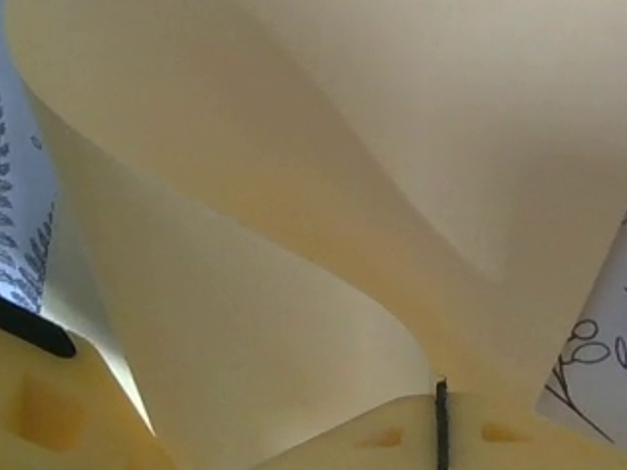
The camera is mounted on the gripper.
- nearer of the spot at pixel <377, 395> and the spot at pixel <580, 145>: The spot at pixel <580, 145>
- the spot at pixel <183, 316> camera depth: 133 millimeters
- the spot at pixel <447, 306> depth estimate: 103 millimeters
